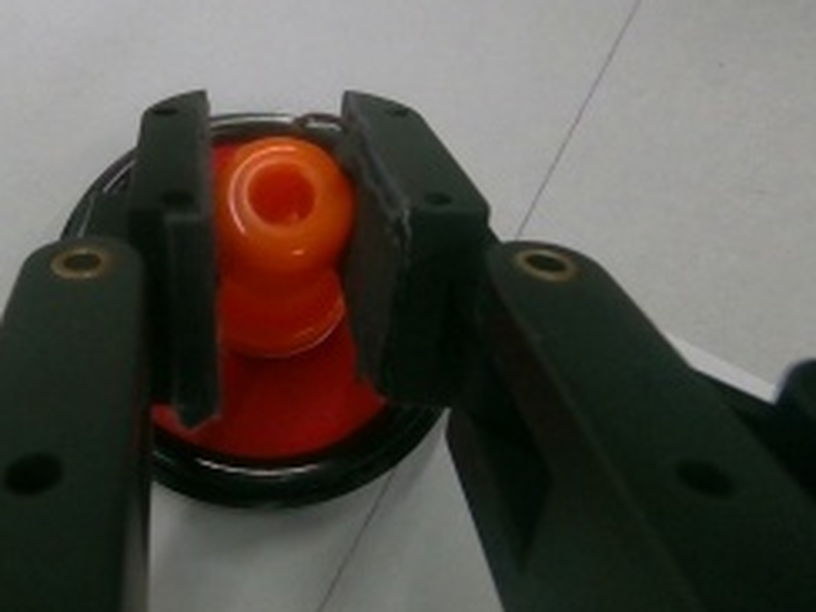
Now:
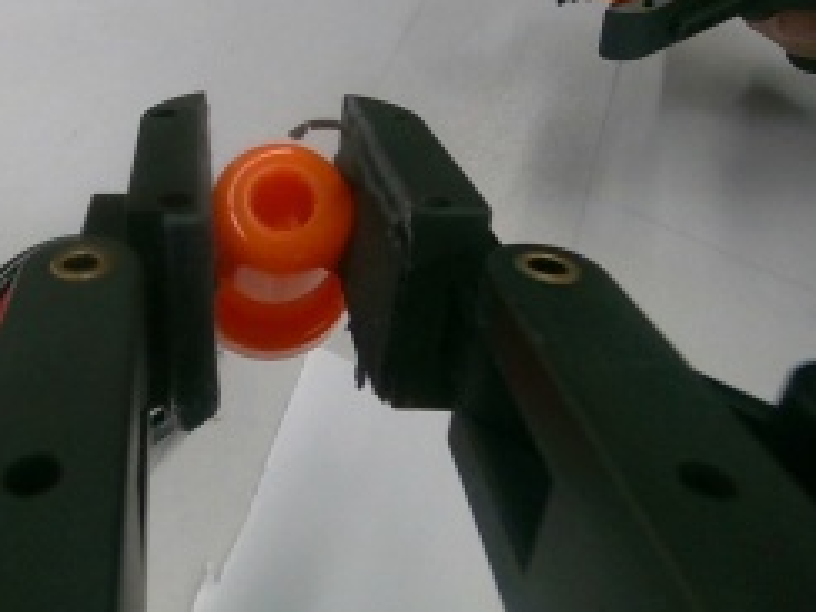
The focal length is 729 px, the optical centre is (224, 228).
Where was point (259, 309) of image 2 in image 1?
moved
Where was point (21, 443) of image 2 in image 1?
on the gripper
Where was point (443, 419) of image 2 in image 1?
out of view
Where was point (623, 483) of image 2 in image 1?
on the gripper
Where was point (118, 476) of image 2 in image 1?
on the gripper
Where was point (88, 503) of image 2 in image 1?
on the gripper
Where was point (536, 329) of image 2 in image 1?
on the gripper
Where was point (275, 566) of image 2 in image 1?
out of view
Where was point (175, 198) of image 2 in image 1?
on the gripper
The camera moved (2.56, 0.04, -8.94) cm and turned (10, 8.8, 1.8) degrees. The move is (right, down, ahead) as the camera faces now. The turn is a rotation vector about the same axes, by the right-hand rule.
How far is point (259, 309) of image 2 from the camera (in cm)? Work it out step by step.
In image 1: it moved, so can't triangulate
Depth by eye ~ 10.4 cm
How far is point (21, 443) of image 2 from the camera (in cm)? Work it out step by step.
In image 1: it moves with the camera, so can't triangulate
Depth by eye ~ 5.3 cm
